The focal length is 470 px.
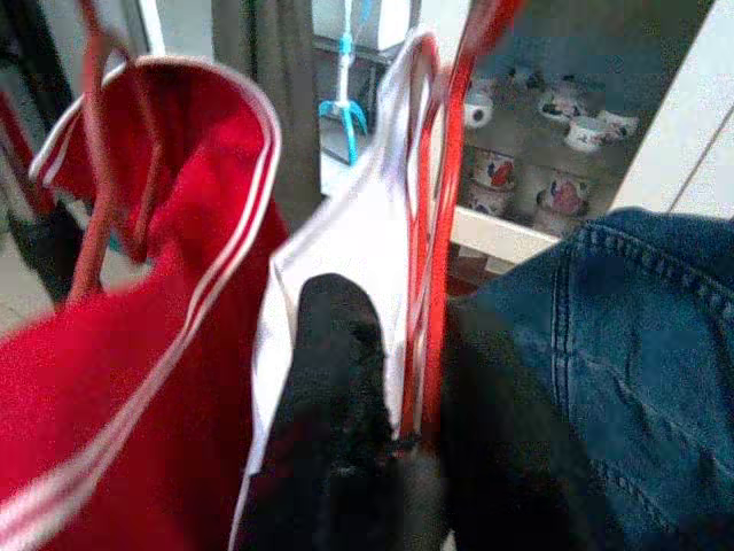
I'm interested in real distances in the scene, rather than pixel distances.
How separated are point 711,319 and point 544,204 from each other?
592 millimetres

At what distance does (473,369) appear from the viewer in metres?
0.065

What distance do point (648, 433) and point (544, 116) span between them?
569 mm

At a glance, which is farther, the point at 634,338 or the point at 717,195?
the point at 717,195

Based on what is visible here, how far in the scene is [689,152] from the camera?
0.553 m

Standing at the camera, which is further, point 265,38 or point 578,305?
point 265,38

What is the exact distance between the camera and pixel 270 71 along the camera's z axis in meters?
1.002

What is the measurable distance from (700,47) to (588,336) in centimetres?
43.9

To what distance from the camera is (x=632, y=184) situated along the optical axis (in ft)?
2.012

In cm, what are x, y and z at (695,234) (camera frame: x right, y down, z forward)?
(12.2, -1.3, 17.1)

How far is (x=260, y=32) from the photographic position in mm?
955

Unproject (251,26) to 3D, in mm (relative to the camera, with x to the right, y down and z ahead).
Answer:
(-238, -505, 966)

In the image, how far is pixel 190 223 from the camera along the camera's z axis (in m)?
0.174

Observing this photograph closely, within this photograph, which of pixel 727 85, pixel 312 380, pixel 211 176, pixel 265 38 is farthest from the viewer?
pixel 265 38

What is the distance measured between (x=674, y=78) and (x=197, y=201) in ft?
1.844

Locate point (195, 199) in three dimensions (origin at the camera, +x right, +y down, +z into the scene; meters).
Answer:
(-0.066, -0.027, 0.180)

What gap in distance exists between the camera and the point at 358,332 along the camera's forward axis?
70mm

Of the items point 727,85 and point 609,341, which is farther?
point 727,85

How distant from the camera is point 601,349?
214 mm

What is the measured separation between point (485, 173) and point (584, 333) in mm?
561

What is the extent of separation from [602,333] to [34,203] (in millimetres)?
278

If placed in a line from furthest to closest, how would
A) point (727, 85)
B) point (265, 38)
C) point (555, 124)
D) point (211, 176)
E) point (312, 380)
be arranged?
point (265, 38) > point (555, 124) > point (727, 85) > point (211, 176) > point (312, 380)

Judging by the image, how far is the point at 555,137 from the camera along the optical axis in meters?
0.676
